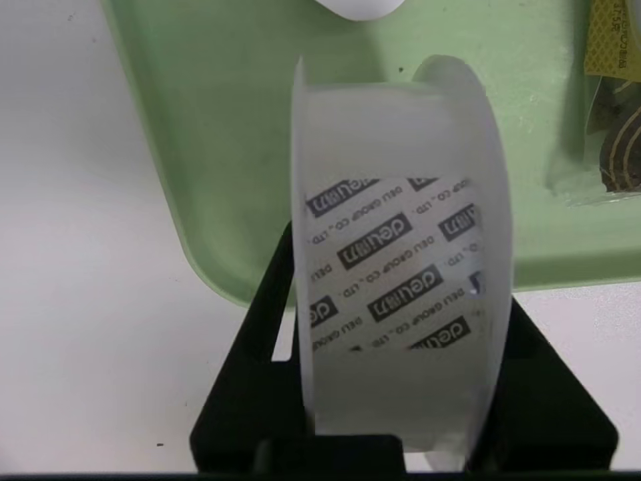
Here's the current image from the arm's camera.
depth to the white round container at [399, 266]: 7 centimeters
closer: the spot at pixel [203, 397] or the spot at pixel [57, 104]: The spot at pixel [57, 104]
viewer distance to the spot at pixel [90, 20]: 15 centimeters
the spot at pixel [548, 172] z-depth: 16 centimeters
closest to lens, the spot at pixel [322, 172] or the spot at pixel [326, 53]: The spot at pixel [322, 172]
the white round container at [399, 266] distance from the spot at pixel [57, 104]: 15 centimeters
